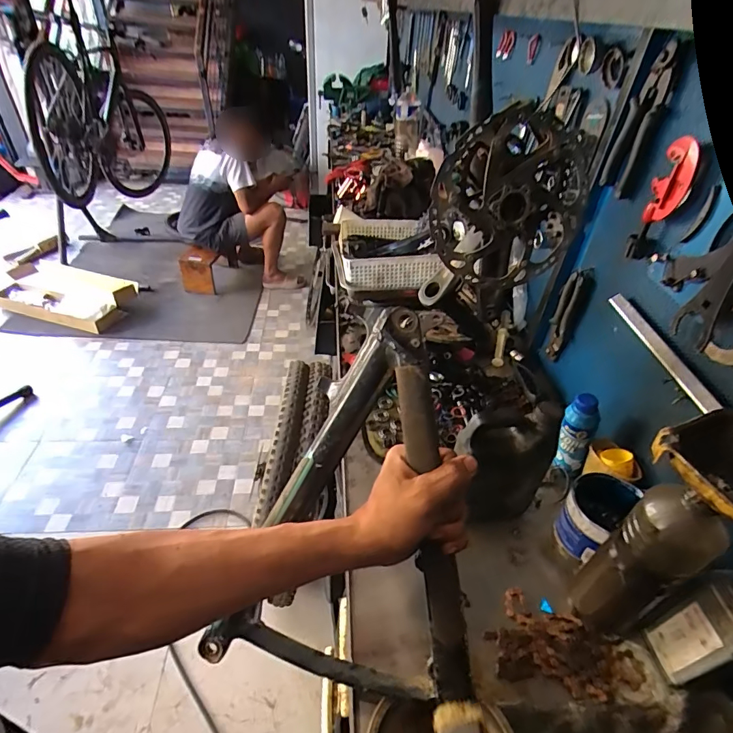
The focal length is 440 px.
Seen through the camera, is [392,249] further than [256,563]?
Yes

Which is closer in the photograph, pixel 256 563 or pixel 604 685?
pixel 256 563

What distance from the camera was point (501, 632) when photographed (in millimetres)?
536

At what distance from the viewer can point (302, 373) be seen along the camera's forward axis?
45.30 inches

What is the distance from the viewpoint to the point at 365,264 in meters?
0.951

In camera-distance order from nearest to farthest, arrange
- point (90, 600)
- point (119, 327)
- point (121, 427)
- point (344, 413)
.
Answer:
point (90, 600), point (344, 413), point (121, 427), point (119, 327)

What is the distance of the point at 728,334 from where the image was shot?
1.624ft

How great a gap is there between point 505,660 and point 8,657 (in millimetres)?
481

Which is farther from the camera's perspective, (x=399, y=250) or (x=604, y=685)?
(x=399, y=250)

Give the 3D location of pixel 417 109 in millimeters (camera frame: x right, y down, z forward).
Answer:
(203, -1030, 1759)

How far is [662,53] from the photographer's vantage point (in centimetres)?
56.2

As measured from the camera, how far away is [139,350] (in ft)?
7.043

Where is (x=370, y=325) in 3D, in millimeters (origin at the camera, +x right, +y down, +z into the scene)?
(3, -37, 389)

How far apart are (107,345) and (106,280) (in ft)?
1.275

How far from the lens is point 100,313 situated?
2.230m

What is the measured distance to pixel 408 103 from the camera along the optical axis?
1762 millimetres

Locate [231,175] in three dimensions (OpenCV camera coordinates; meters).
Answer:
(-0.644, -0.916, 2.096)

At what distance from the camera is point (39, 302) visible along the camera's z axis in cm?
227.9

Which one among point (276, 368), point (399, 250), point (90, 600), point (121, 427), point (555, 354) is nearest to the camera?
point (90, 600)

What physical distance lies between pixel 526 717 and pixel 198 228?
2499 millimetres

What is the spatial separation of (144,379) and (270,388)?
58.6 centimetres

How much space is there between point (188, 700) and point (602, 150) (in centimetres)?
156.2

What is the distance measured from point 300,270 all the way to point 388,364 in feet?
8.447
